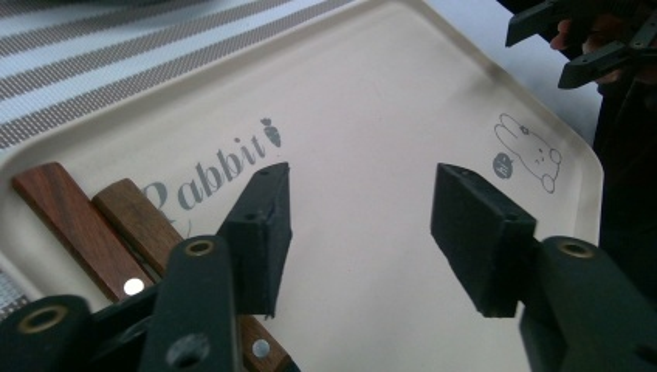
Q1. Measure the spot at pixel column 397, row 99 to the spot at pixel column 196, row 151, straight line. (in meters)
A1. 0.158 meters.

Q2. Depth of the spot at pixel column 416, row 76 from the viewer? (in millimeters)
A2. 286 millimeters.

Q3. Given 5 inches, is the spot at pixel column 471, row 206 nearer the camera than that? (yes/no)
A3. Yes.

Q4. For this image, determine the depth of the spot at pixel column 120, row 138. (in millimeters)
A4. 156 millimeters.

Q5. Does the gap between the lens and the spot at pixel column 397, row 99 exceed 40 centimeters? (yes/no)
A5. No.

